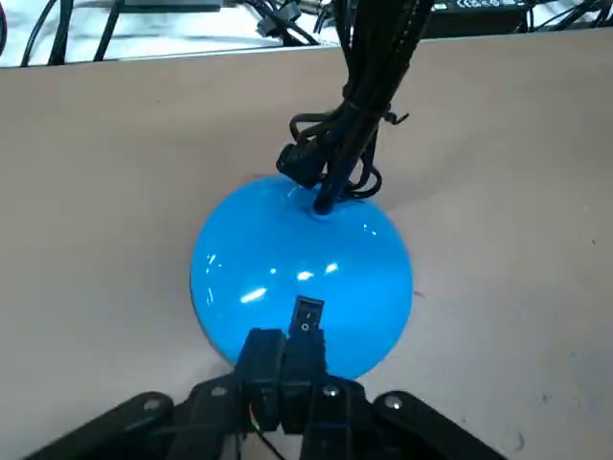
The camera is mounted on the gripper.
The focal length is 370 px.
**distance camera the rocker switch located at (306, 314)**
The rocker switch located at (306, 314) sits about 19.1 cm away.

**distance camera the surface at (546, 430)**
The surface at (546, 430) sits about 22.6 cm away.

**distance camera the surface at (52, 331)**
The surface at (52, 331) sits about 19.7 cm away.

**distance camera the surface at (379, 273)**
The surface at (379, 273) sits about 23.9 cm away.

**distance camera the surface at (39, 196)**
The surface at (39, 196) sits about 22.6 cm away.

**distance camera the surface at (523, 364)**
The surface at (523, 364) sits about 24.1 cm away.

